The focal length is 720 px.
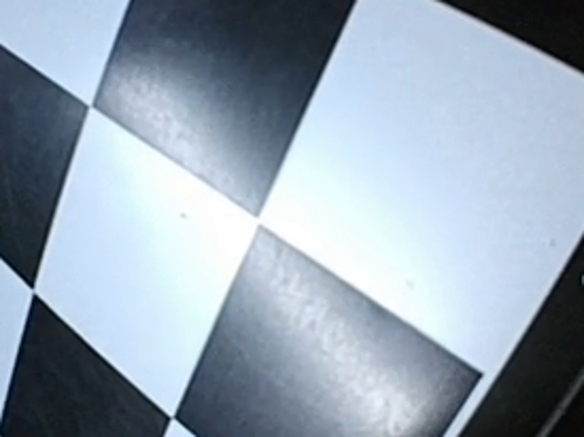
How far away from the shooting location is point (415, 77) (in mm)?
74

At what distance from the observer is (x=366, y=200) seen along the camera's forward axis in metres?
0.079

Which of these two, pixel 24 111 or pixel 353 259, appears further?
pixel 24 111

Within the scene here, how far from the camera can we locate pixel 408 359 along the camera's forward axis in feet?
0.255

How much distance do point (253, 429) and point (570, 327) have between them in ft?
0.140

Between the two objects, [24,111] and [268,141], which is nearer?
[268,141]

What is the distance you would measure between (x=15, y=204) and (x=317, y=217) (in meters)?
0.055

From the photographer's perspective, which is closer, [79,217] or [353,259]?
[353,259]

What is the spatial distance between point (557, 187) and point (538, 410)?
0.024 m

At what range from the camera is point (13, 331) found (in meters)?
0.114

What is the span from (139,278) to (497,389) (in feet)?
0.165

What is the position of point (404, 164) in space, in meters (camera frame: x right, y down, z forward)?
(0.012, -0.006, 0.076)

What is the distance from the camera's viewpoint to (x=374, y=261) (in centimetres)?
7.9

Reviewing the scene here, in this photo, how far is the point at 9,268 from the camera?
113 millimetres

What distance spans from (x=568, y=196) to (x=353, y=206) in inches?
0.93

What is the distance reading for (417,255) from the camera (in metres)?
0.076

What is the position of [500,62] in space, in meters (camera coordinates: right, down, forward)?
(0.021, -0.016, 0.069)

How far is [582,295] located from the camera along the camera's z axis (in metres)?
0.067

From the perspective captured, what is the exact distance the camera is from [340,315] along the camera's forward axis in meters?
0.082

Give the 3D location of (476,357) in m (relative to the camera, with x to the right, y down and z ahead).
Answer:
(0.019, 0.015, 0.074)

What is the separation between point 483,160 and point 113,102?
5.2 centimetres
